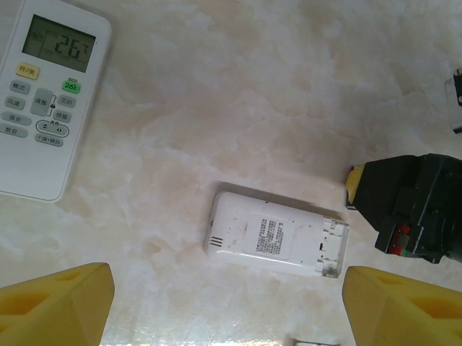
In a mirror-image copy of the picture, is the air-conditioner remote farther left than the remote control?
no
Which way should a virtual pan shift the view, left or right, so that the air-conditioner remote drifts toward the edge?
right
